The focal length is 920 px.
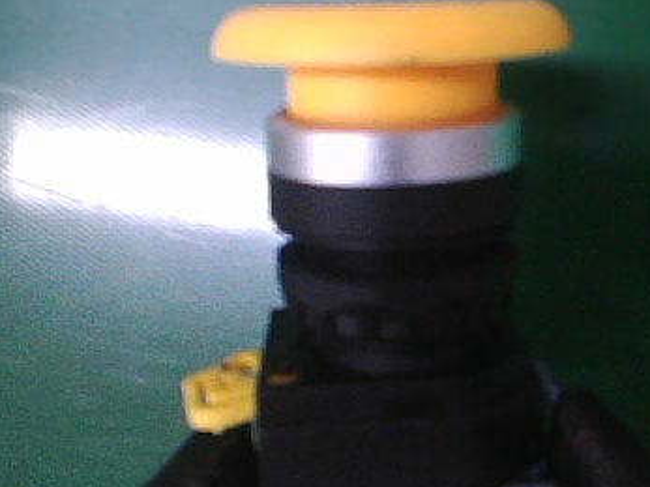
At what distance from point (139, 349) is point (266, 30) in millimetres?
97

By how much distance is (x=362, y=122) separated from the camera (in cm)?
9.3

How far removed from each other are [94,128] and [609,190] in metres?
0.094

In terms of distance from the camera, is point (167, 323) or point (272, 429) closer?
point (272, 429)

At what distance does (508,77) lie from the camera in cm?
15.6

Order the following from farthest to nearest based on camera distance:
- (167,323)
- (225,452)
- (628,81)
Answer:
(167,323)
(628,81)
(225,452)

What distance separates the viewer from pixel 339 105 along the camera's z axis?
93mm

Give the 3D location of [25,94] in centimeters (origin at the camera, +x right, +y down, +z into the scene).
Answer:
(-5.5, -2.8, 17.7)

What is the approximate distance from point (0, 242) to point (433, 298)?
4.32 inches

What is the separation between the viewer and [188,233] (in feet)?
0.560

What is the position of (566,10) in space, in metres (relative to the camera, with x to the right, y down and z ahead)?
(0.041, -0.040, 0.154)

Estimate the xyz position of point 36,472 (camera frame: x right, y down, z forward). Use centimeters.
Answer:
(-5.3, 4.2, 17.9)

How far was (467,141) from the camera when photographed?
0.093 meters

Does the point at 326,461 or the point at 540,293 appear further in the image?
the point at 540,293

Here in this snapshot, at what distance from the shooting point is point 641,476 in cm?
8.9

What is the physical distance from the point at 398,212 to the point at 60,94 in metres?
0.102

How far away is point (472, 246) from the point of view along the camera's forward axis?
9.9 cm

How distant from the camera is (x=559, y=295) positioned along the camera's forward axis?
0.156 m

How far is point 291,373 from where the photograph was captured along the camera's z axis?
4.00 inches

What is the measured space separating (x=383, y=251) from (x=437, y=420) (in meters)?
0.019

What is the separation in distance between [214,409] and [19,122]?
0.094 metres

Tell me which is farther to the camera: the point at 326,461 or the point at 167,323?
the point at 167,323

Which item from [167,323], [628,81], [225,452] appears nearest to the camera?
[225,452]
